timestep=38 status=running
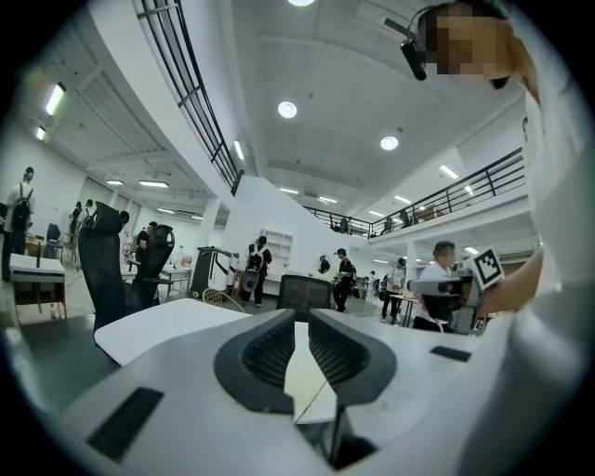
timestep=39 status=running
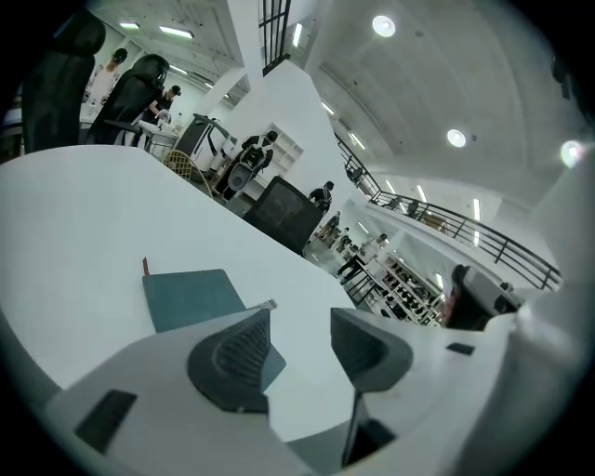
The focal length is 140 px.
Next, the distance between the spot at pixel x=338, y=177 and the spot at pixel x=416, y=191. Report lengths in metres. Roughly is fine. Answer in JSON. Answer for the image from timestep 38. {"value_m": 3.9}
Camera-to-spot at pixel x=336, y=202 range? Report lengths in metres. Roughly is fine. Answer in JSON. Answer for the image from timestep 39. {"value_m": 4.0}
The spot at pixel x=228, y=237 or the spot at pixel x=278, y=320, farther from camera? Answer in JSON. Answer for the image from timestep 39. {"value": "spot at pixel x=228, y=237"}
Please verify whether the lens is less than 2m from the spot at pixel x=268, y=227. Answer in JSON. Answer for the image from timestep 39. {"value": true}
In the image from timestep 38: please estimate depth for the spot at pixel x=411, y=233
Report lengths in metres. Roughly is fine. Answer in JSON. {"value_m": 3.6}
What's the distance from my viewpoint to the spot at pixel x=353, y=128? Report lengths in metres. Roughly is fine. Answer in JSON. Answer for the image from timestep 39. {"value_m": 5.9}
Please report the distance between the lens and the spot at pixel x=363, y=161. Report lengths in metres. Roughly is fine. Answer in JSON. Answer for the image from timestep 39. {"value_m": 7.0}
